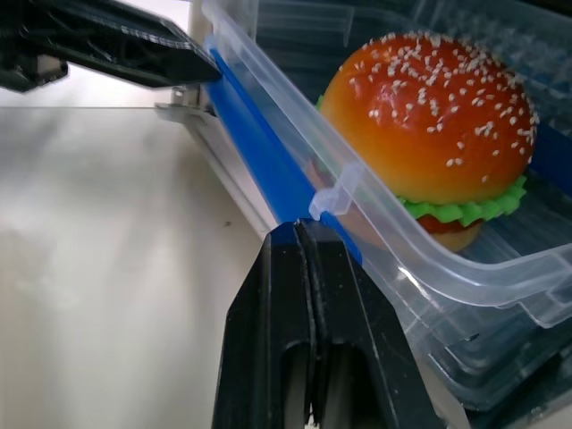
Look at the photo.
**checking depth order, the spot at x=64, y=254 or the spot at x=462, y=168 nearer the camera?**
The spot at x=462, y=168 is nearer the lens.

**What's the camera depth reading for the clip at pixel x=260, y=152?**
The camera is 13.1cm from the clip at pixel x=260, y=152.

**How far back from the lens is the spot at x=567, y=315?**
10.6cm or so.

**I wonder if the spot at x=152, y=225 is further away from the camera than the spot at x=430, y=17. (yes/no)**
No

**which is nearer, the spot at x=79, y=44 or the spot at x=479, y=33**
It looks like the spot at x=79, y=44 is nearer.

